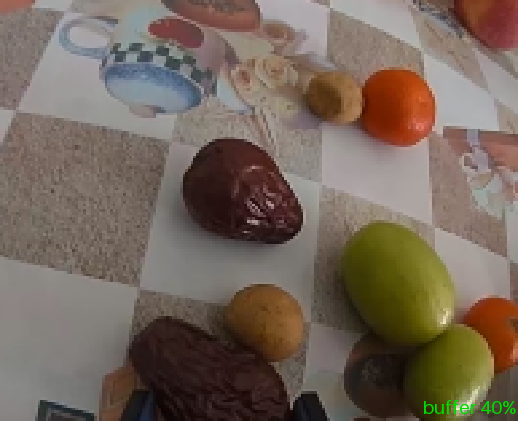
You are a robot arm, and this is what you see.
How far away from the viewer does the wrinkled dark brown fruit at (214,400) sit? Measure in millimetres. 104 millimeters
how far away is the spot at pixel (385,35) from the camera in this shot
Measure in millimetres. 236 millimeters
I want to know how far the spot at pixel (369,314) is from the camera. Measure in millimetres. 140 millimeters
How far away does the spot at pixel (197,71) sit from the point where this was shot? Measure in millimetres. 178 millimeters
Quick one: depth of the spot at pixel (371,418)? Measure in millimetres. 146 millimeters
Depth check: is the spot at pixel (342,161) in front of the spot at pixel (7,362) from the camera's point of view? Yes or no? no
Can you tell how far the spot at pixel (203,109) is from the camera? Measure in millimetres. 172 millimeters
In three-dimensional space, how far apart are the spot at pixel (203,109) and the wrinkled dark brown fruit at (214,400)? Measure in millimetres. 117 millimeters
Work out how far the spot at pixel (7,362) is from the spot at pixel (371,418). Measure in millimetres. 138 millimeters
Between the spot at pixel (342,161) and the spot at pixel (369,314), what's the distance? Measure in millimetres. 76 millimeters
